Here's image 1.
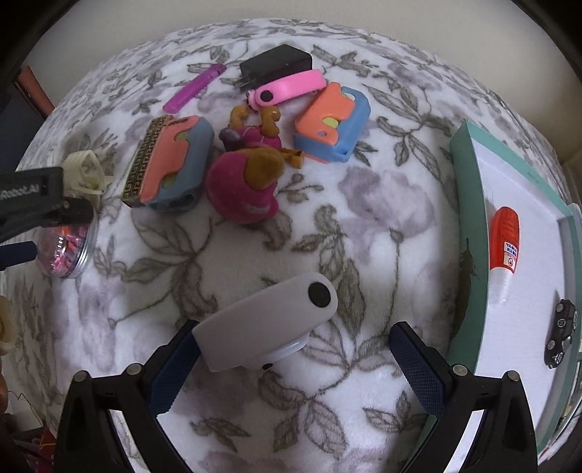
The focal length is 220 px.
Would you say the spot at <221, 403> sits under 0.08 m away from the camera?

no

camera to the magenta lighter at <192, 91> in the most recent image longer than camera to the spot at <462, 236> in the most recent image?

yes

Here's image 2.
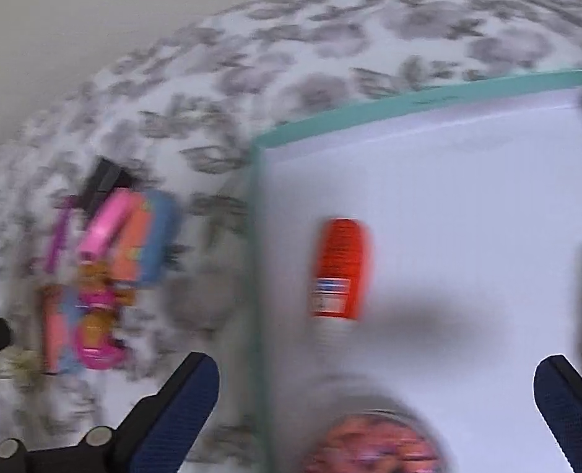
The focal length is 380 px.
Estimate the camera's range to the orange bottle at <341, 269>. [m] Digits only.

0.186

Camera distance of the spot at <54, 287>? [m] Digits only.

0.306

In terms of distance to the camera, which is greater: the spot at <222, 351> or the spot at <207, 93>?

spot at <207, 93>

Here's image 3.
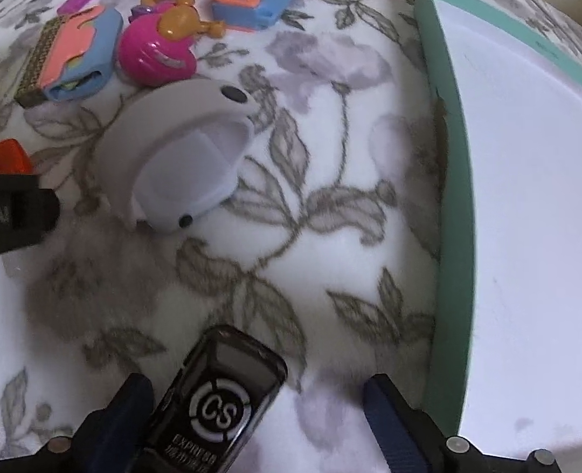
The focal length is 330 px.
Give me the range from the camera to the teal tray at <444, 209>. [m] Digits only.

0.131

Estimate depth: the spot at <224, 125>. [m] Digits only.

0.103

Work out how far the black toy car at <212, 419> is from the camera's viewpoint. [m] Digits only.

0.090

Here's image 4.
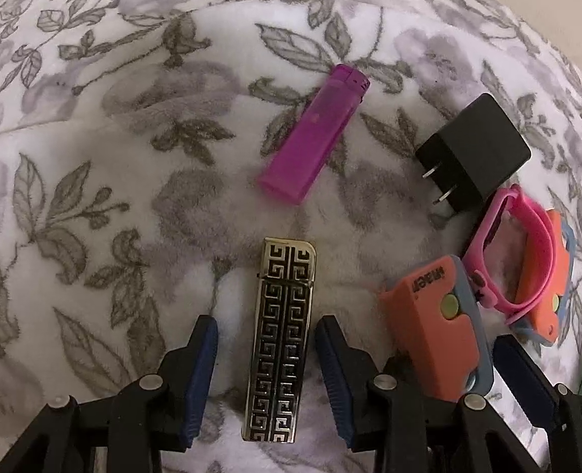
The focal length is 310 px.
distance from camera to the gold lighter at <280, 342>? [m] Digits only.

0.109

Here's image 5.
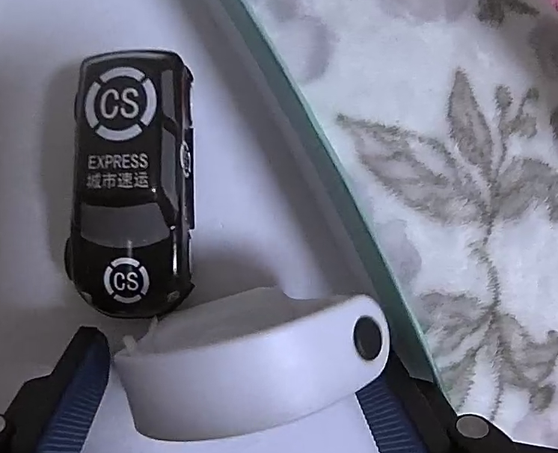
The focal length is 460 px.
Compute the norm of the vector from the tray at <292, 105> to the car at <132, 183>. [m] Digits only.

0.044

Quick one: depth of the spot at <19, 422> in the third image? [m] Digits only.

0.092

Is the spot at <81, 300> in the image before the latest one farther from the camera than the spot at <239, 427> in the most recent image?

yes

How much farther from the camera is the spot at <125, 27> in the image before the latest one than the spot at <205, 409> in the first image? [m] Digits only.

0.052

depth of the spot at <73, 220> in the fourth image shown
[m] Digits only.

0.123

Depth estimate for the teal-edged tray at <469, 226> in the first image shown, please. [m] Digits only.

0.111

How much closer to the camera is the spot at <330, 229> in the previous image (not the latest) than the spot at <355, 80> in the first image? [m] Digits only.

0.027

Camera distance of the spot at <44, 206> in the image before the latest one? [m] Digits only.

0.122

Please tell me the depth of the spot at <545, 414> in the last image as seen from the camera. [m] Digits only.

0.137

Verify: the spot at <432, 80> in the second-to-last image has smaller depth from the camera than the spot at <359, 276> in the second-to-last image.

no

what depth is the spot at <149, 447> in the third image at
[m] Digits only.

0.085

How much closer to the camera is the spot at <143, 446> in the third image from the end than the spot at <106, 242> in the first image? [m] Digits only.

0.037

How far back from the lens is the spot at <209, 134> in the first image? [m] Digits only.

0.127

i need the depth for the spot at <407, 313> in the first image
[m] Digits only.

0.112

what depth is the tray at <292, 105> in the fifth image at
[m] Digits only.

0.113

